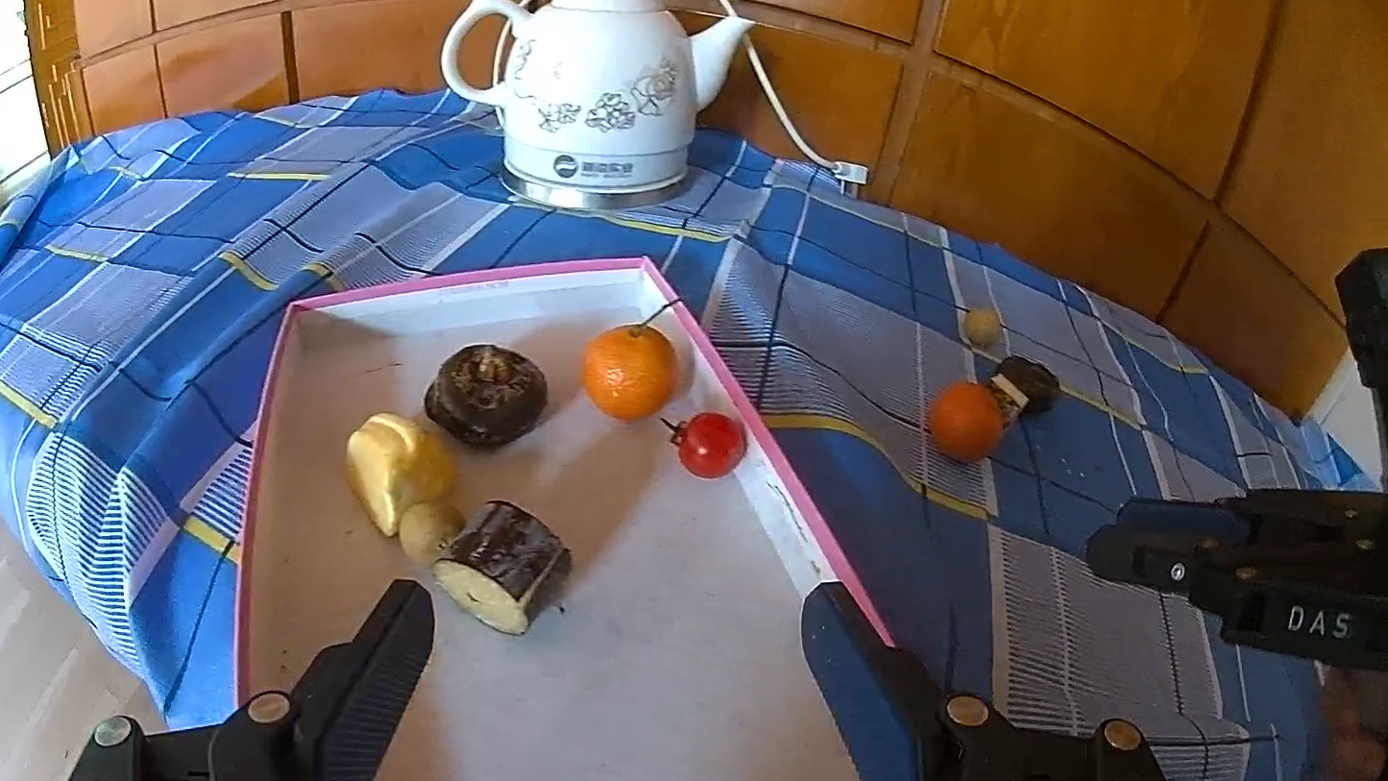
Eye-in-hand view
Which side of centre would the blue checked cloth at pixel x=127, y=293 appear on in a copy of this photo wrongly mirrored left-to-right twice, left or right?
left
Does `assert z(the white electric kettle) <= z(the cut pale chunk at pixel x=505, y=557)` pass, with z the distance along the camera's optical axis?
no
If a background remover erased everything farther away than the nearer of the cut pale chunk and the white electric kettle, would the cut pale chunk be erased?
no
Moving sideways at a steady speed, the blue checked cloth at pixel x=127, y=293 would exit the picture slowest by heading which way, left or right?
right
